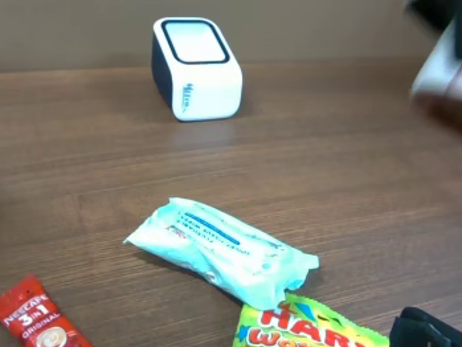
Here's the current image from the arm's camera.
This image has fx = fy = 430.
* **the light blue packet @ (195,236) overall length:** 0.120 m
